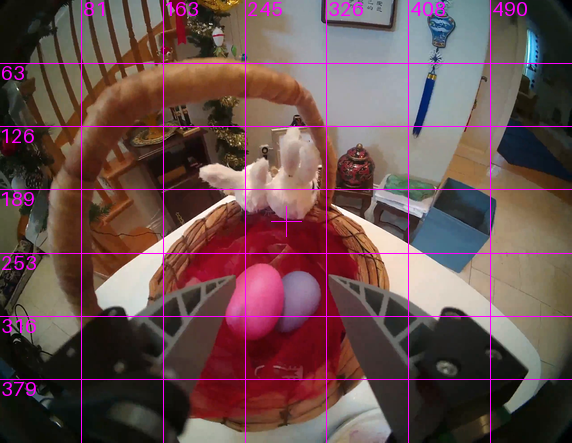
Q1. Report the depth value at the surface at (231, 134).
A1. 45.4 inches

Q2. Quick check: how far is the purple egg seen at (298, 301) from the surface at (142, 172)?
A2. 52.6 inches

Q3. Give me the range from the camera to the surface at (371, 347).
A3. 3.2 inches

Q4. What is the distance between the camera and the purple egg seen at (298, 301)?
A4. 6.4 inches

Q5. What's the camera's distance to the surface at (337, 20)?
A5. 36.4 inches

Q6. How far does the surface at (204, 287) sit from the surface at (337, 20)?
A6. 53.2 inches

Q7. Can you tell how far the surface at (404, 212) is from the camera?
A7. 45.3 inches

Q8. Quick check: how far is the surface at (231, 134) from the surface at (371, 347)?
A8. 48.4 inches

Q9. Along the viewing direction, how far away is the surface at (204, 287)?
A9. 3.6 inches

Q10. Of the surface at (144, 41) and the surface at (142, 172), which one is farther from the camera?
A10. The surface at (142, 172)

